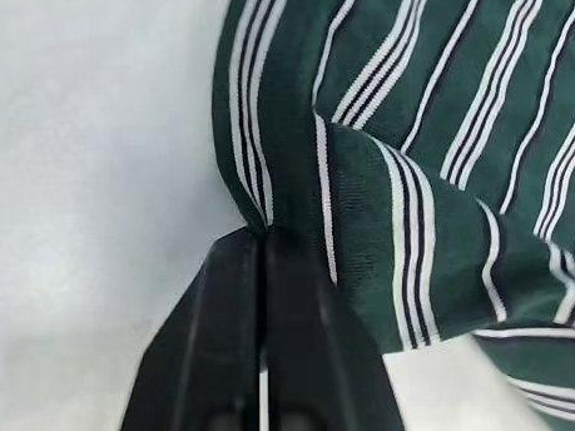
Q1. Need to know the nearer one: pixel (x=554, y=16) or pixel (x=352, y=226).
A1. pixel (x=352, y=226)

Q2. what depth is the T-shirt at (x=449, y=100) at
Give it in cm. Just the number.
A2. 13.6

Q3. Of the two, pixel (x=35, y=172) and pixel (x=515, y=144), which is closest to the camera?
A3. pixel (x=35, y=172)

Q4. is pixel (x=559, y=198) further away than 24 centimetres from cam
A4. No.

